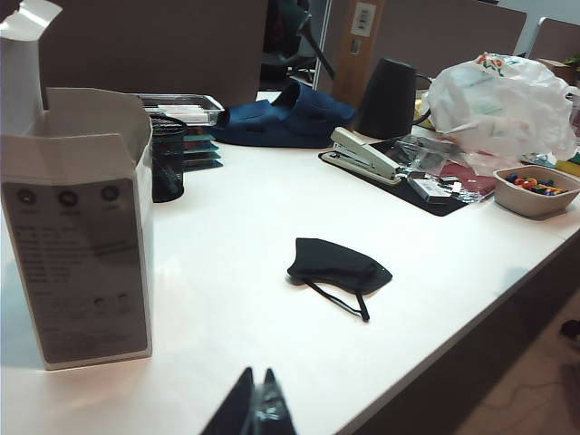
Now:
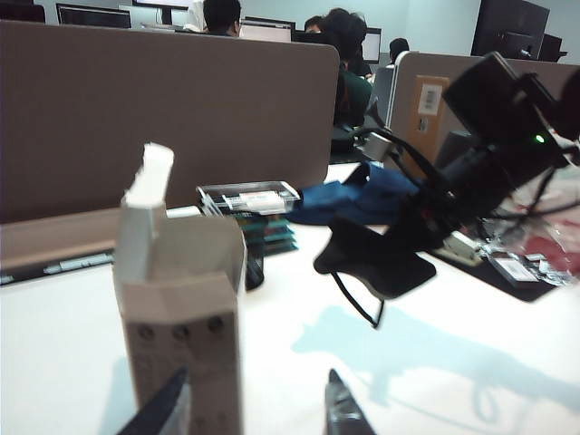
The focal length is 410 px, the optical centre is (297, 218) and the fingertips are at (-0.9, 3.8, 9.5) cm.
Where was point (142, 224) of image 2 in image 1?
[25, 63]
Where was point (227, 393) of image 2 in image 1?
[128, 270]
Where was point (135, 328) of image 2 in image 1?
[12, 189]
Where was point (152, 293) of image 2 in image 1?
[30, 146]
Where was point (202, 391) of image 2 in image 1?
[98, 265]
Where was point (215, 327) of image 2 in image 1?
[110, 196]
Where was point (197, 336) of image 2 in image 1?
[87, 203]
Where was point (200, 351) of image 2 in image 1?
[93, 220]
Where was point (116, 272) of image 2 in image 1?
out of view
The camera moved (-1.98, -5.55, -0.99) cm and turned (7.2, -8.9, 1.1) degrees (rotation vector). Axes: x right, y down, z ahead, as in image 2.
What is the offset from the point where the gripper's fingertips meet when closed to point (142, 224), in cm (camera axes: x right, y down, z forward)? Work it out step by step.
In image 1: (25, 63)
Lens distortion: small
With the camera's turn undone = (25, 63) rotated by (-7.2, 8.9, -1.1) degrees = (114, 134)
Disparity in y = 134 - 224 = -90 px
Pixels from centre = 134 - 218 = -84 px
Depth = (focal length · move down - pixels from centre · move ahead) / disparity = (410 · (-5.55) - (-84) · (-0.99)) / (-90) = (-2275.5 - 83.16) / (-90) = -2358.66 / (-90) = 26.2 cm
Right of the camera = (x - centre x) · depth / focal length = (142 - 297) · 26.2 / 410 = -9.9 cm
Down from the camera = (y - centre y) · depth / focal length = (224 - 218) · 26.2 / 410 = 0.4 cm
From the fingertips = (right, down, depth) - fingertips = (-9.9, 0.4, 26.2) - (-0.9, 3.8, 9.5) = (-9.0, -3.4, 16.7) cm
Is that point where the fingertips would close? no
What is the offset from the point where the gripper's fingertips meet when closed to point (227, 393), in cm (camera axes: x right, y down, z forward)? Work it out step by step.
In image 1: (128, 270)
Lens distortion: small
With the camera's turn undone = (128, 270) rotated by (-7.2, 8.9, -1.1) degrees = (197, 322)
Disparity in y = 322 - 393 = -71 px
Pixels from centre = 322 - 218 = 104 px
Depth = (focal length · move down - pixels from centre · move ahead) / disparity = (410 · (-5.55) - 104 · (-0.99)) / (-71) = (-2275.5 - (-102.96)) / (-71) = -2172.54 / (-71) = 30.6 cm
Right of the camera = (x - centre x) · depth / focal length = (227 - 297) · 30.6 / 410 = -5.2 cm
Down from the camera = (y - centre y) · depth / focal length = (393 - 218) · 30.6 / 410 = 13.1 cm
From the fingertips = (right, down, depth) - fingertips = (-5.2, 13.1, 30.6) - (-0.9, 3.8, 9.5) = (-4.3, 9.3, 21.1) cm
Is that point where the fingertips would close? no
